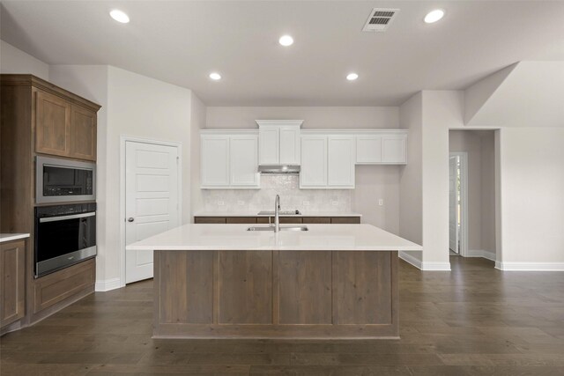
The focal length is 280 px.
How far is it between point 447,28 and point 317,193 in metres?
3.28

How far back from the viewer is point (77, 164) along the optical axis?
334 centimetres

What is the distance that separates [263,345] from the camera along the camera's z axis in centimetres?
236

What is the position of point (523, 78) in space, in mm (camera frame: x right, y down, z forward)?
(3275, -1485, 3773)

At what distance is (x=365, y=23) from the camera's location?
8.91 ft

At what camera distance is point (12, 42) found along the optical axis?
3.13 meters

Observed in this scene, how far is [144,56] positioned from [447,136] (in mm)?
4629

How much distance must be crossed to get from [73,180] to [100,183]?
424mm

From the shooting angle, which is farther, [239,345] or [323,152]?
[323,152]

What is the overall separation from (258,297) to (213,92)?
11.6 feet

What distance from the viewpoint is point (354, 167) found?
524 centimetres

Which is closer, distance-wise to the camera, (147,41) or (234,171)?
(147,41)

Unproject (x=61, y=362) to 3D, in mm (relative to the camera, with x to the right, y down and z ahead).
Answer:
(-1717, 1357, 2160)

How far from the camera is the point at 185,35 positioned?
296 centimetres

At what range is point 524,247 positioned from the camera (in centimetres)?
461

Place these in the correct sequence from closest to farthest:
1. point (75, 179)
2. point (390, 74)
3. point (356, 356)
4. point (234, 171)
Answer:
point (356, 356) → point (75, 179) → point (390, 74) → point (234, 171)

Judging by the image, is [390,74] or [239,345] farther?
[390,74]

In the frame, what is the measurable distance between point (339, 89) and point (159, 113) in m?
2.85

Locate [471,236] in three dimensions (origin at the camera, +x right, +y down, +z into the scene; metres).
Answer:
(3.78, 0.96, 5.53)

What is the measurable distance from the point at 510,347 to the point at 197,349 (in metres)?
2.63

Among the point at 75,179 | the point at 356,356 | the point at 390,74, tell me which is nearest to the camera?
the point at 356,356

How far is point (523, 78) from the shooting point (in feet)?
12.4

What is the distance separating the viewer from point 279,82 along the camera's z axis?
4.23 meters
